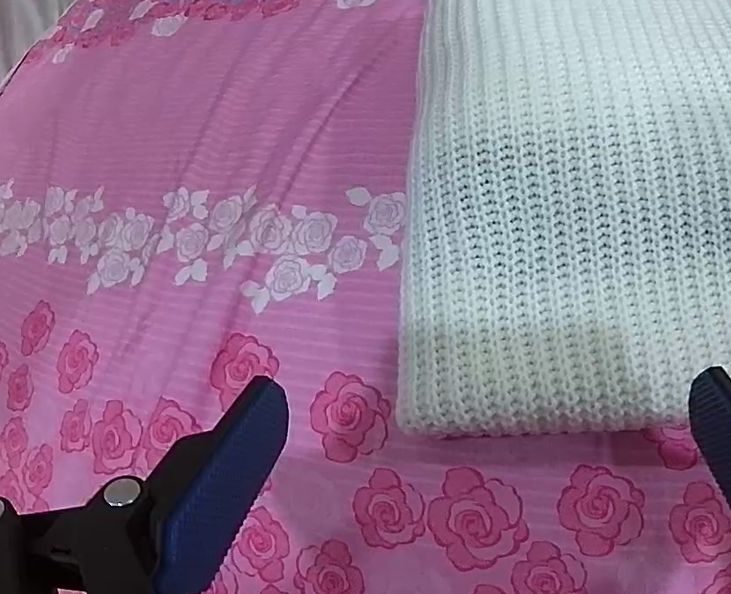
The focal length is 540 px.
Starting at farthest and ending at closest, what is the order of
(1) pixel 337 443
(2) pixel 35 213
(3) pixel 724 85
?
(2) pixel 35 213
(1) pixel 337 443
(3) pixel 724 85

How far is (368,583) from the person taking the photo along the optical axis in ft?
0.647

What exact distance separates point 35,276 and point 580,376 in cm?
35.0

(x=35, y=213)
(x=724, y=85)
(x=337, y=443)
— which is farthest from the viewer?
(x=35, y=213)

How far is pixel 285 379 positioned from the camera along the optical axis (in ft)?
0.805

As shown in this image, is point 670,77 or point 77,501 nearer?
point 670,77

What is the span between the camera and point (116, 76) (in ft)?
1.371

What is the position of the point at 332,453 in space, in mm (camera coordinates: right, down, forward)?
(-16, 66, 225)

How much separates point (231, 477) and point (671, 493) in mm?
166

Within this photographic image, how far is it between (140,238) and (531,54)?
245 millimetres

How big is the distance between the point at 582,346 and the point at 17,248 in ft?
1.289

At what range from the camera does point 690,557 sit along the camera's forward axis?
16.2cm

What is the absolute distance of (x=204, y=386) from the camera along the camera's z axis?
0.838 feet

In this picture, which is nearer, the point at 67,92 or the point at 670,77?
the point at 670,77

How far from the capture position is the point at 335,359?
242mm

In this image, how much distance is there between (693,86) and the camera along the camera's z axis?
0.563ft

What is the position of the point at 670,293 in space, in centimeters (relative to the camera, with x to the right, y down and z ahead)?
(10.6, 0.1, 16.9)

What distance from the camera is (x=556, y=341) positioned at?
178 mm

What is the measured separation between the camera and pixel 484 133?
0.631ft

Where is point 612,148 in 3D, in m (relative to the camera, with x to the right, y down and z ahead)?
(0.089, -0.053, 0.177)

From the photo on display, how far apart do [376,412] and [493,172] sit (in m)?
0.109
